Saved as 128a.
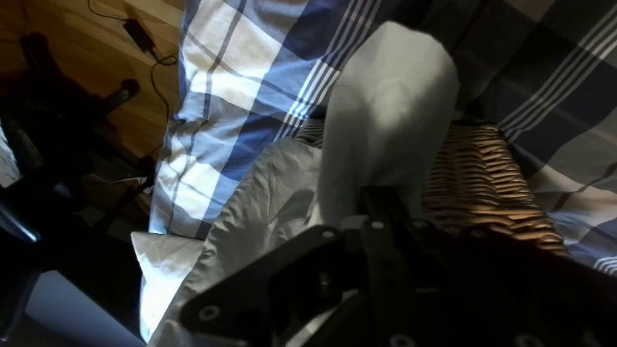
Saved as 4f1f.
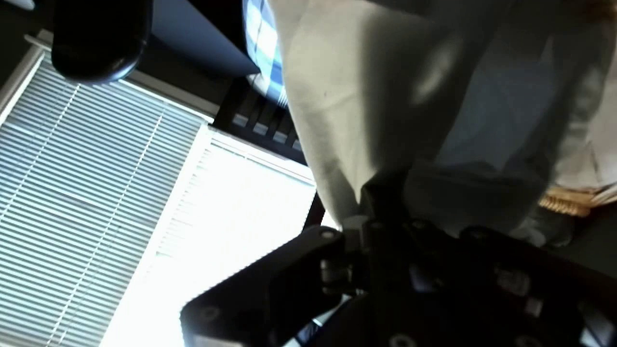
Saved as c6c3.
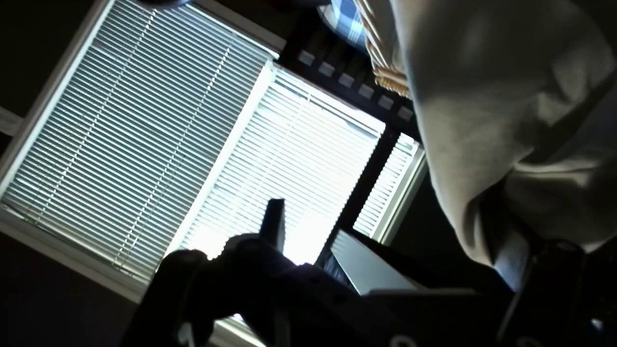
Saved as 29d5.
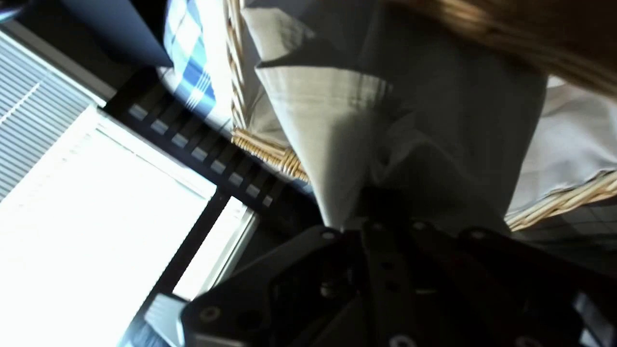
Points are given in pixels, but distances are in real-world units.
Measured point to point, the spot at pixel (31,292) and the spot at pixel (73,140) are 56 centimeters apart.
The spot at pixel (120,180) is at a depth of 144 centimeters.
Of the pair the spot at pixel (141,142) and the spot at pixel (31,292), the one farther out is the spot at pixel (141,142).
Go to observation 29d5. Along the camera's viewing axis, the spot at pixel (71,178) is 135 centimeters out.
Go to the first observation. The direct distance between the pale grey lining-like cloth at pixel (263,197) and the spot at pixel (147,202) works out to 163 centimeters.
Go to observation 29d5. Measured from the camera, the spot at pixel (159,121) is 153 centimeters away.
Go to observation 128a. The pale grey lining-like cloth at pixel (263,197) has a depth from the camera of 36 centimeters.
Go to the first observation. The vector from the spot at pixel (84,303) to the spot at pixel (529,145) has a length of 134 centimeters.
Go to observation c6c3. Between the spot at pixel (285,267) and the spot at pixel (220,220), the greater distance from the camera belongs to the spot at pixel (220,220).
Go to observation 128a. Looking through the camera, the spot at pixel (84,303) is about 117 centimeters away.
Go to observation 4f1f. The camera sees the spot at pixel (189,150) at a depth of 160 centimeters.
